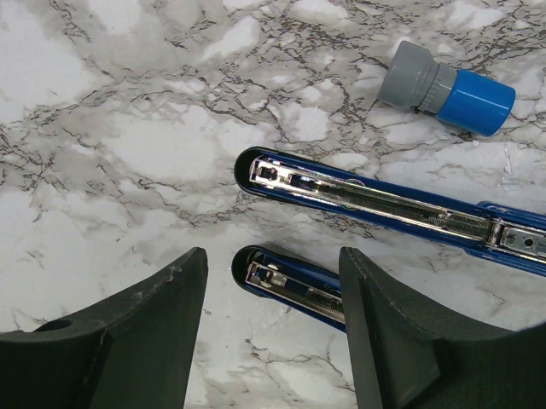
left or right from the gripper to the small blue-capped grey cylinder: right
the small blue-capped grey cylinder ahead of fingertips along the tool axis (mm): 84
